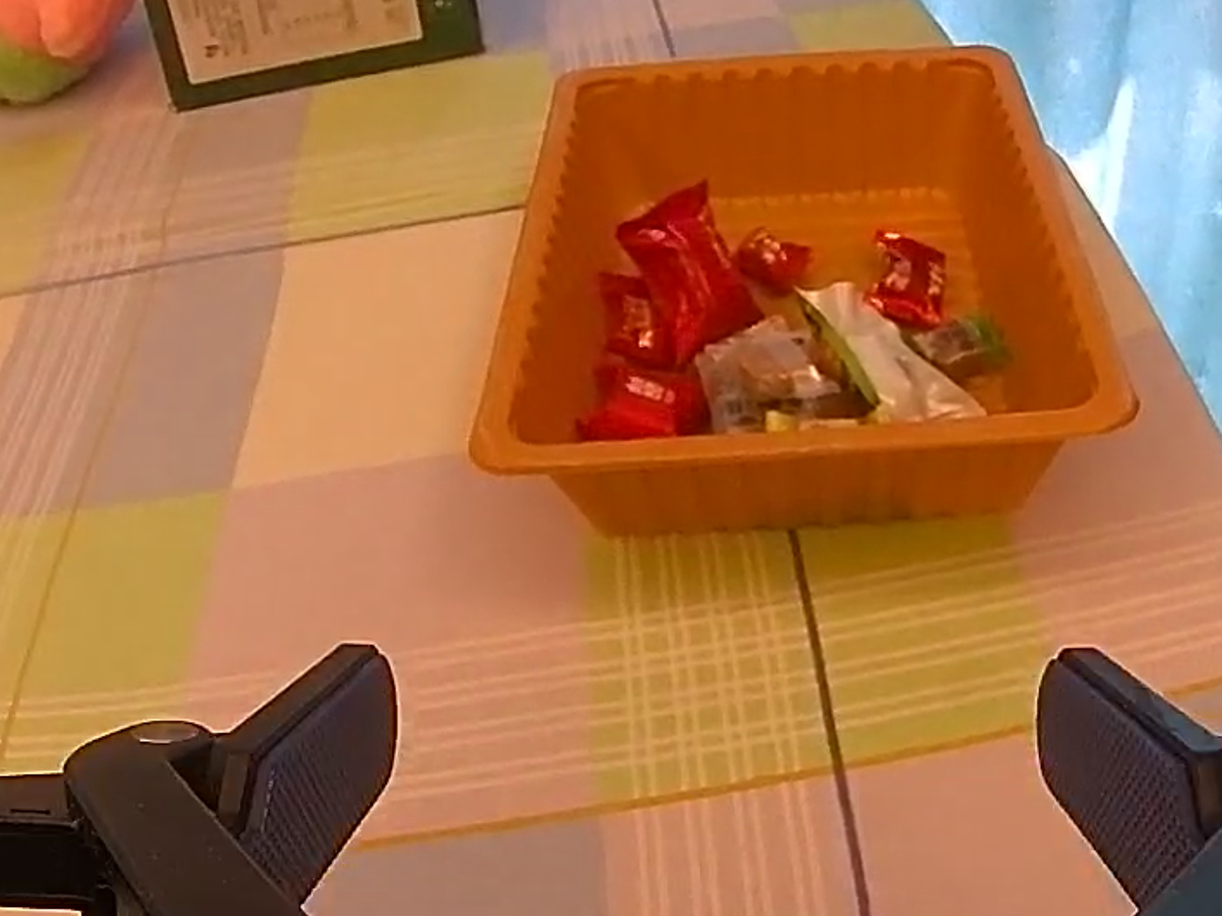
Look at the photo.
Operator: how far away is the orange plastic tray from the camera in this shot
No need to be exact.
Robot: The orange plastic tray sits about 24 inches away.
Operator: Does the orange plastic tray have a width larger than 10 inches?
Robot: no
